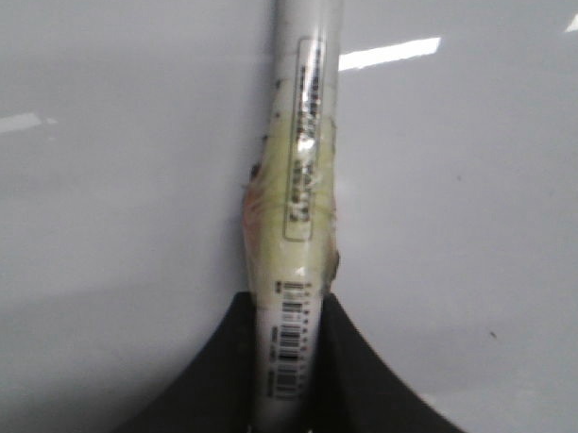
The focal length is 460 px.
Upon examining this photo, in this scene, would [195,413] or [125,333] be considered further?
[125,333]

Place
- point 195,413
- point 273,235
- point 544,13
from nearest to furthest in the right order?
1. point 195,413
2. point 273,235
3. point 544,13

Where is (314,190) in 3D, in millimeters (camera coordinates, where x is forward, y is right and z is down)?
(99, 6, -6)

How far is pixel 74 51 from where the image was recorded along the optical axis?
0.379 feet

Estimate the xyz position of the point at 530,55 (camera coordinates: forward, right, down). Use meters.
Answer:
(0.123, 0.064, -0.043)

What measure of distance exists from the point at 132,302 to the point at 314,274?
0.061 meters

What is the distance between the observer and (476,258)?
0.136 meters

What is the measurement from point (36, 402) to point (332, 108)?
119 millimetres

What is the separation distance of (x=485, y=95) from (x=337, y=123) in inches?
1.59

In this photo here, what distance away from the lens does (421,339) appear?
0.141 m

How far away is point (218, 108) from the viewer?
121mm

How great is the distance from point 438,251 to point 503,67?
5.3cm

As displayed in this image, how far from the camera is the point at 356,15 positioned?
0.118 meters

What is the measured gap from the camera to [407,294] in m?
0.137

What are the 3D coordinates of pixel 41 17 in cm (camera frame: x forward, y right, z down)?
(11.3, -6.1, -4.9)

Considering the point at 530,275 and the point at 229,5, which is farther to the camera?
the point at 530,275

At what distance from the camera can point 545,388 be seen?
148 mm

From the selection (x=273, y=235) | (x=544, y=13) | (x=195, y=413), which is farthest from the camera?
(x=544, y=13)

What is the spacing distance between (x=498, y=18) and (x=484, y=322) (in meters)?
0.085

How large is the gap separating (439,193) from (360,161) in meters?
0.024

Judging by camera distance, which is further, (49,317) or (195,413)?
(49,317)

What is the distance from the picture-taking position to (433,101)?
12.4 cm

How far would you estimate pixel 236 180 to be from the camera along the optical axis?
12.6cm
